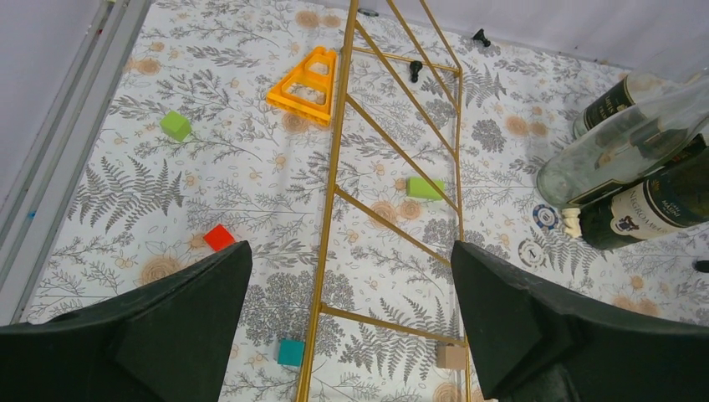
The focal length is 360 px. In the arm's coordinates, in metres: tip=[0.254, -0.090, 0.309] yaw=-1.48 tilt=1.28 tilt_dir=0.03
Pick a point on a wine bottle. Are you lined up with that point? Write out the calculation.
Wine bottle: pixel (660, 207)
Going straight down, the gripper lands at: (305, 318)
Offset right in the image ≈ 0.396 m
Offset up in the image ≈ 0.119 m
Image right, in the arm's axes = (cos(yaw), sin(yaw)) = (cos(-1.48), sin(-1.48)) = (0.091, -0.996)
Image up, in the arm's axes = (-sin(yaw), cos(yaw)) = (0.996, 0.091)
Move = offset right * image right + offset up * image up = 0.396 * (0.091, -0.996) + 0.119 * (0.996, 0.091) = (0.155, -0.384) m
Goal = tip + move = (0.254, -0.090) + (0.155, -0.384) = (0.409, -0.474) m
Distance to move = sqrt(0.155^2 + (-0.384)^2) = 0.414 m
Lined up (within 0.02 m)? 0.414 >= 0.02, so no
